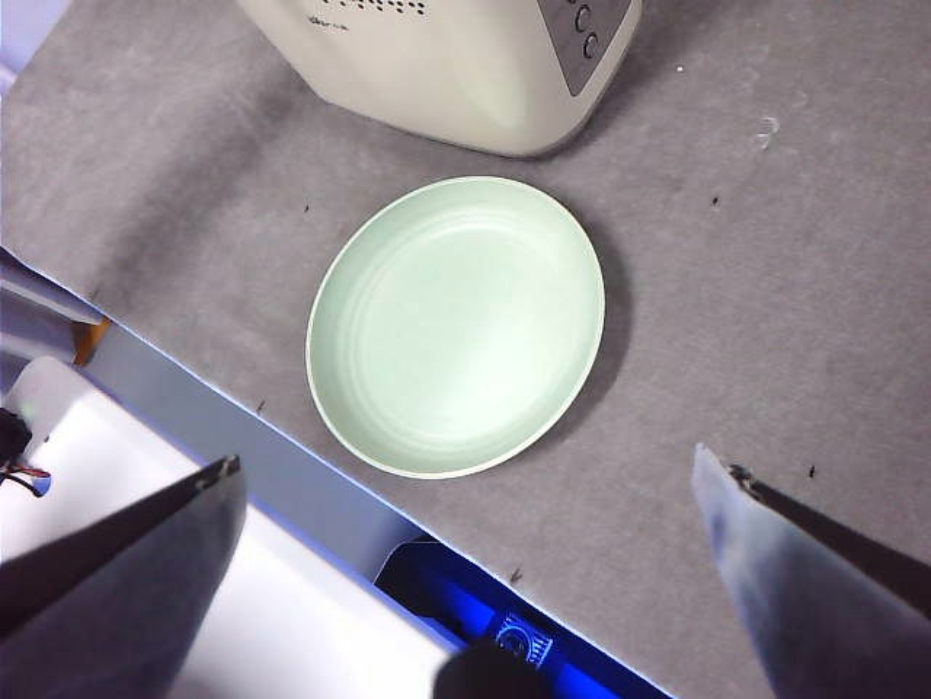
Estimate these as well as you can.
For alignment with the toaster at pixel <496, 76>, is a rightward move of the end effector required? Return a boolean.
true
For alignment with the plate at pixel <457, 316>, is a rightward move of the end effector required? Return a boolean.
false
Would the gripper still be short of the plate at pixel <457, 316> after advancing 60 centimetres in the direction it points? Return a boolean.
false
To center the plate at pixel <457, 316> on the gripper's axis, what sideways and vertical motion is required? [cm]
left: 1.2 centimetres and down: 6.3 centimetres
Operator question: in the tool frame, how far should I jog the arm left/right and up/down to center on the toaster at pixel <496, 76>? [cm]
right: 1.1 centimetres and up: 8.0 centimetres
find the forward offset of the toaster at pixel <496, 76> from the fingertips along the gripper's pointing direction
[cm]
27.2 centimetres
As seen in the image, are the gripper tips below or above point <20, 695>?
above
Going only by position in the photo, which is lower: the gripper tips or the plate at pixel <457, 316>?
the gripper tips
